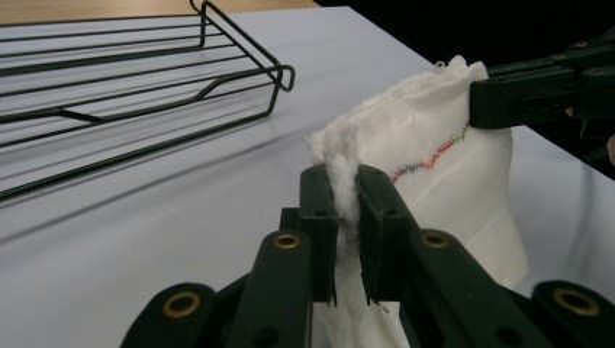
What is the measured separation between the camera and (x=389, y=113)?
4.65 inches

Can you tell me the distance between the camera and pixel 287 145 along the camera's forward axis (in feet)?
0.776

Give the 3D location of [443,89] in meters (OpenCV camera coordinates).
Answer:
(0.056, -0.036, 0.131)

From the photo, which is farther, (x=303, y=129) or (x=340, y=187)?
(x=303, y=129)

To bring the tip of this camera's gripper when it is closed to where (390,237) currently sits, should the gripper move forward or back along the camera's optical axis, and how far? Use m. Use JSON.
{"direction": "back", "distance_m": 0.040}

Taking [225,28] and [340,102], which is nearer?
[340,102]

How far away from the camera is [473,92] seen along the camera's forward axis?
0.461ft

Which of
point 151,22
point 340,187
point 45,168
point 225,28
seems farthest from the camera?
point 225,28

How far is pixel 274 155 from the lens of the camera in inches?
8.89

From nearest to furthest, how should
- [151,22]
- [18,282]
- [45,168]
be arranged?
[18,282], [45,168], [151,22]

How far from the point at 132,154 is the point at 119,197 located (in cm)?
3.2

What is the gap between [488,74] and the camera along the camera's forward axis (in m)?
0.151

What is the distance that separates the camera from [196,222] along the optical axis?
0.575 ft

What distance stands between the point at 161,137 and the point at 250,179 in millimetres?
67

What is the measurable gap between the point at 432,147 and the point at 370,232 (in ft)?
0.230

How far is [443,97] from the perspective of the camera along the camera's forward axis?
134 mm

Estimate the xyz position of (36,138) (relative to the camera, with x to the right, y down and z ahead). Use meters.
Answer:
(-0.161, -0.021, 0.185)

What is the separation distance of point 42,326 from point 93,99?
151mm

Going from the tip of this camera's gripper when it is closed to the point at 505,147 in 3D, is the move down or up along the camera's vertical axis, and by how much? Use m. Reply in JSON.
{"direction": "up", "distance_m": 0.021}

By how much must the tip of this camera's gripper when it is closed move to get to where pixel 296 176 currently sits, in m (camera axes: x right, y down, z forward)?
(-0.017, -0.006, 0.105)

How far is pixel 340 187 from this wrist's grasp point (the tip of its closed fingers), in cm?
2.2

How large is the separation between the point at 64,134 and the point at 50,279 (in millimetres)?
97

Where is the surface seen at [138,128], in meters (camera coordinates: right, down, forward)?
(-0.114, -0.031, 0.211)

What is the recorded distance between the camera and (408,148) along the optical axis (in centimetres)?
12.3

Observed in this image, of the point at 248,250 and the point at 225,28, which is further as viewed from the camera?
the point at 225,28

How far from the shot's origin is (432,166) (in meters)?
0.134

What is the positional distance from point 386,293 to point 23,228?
17.2 cm
